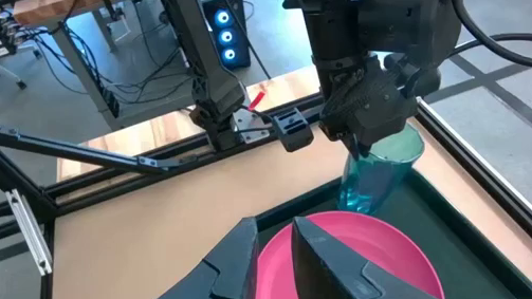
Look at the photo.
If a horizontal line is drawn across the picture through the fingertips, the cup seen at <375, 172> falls above it.
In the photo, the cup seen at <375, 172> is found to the right of the gripper.
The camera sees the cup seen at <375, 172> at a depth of 18 in.
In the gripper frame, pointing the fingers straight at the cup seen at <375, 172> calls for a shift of 6 in to the right and 4 in down.
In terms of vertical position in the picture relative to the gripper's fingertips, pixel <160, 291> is further down.
